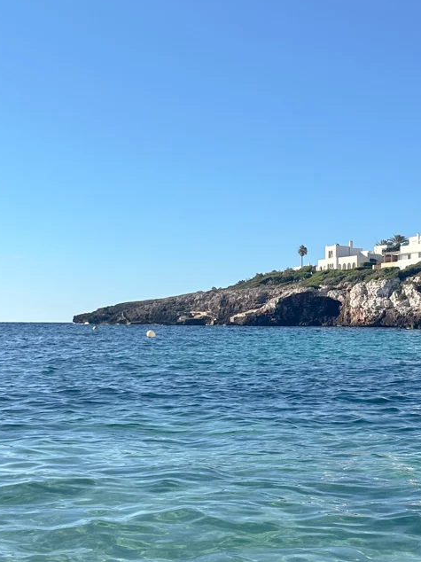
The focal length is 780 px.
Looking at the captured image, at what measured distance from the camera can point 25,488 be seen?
37.2 feet

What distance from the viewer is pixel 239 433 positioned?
16.7m

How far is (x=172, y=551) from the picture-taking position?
8.16 m

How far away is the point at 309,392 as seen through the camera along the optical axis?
2597 centimetres

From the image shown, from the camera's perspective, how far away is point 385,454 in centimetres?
1389

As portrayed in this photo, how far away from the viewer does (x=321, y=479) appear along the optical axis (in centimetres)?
1181

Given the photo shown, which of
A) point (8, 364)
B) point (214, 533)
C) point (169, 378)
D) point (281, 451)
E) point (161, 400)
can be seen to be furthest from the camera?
point (8, 364)

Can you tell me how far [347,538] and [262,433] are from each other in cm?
840

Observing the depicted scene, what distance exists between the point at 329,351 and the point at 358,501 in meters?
44.9

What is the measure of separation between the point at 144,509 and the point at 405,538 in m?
3.37

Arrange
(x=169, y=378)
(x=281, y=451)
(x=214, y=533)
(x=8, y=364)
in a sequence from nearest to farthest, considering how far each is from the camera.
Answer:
1. (x=214, y=533)
2. (x=281, y=451)
3. (x=169, y=378)
4. (x=8, y=364)

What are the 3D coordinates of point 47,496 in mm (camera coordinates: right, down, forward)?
(-2246, 3015, 10830)

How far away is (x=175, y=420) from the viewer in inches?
743

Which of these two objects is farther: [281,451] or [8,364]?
[8,364]

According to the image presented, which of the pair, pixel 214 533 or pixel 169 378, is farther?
pixel 169 378

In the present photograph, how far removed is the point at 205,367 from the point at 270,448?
24.4 meters

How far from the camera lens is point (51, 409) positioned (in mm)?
21708

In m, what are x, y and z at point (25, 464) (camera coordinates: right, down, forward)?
(-3.10, 3.13, 13.23)

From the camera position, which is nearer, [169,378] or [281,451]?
[281,451]

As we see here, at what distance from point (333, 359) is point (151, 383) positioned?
1800 centimetres

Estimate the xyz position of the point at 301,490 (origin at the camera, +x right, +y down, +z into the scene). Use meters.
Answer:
(1.32, 3.04, 11.00)

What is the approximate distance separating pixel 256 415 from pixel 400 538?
11.6m

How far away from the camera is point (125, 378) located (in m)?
32.4
